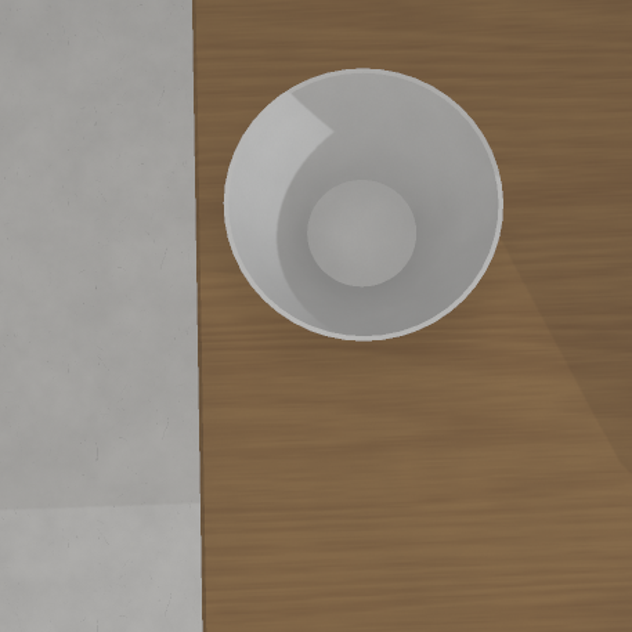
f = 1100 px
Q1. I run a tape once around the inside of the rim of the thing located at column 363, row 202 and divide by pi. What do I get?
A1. Approximately 10.6 cm.

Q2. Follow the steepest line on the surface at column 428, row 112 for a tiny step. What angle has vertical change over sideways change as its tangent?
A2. Approximately 63°.

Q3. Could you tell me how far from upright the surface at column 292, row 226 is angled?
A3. Approximately 30°.

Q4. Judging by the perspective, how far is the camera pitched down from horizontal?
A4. Approximately 81°.

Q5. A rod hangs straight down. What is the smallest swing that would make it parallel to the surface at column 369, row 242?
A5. Approximately 90°.

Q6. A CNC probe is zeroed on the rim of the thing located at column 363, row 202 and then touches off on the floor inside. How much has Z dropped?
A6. Approximately 5.3 cm.

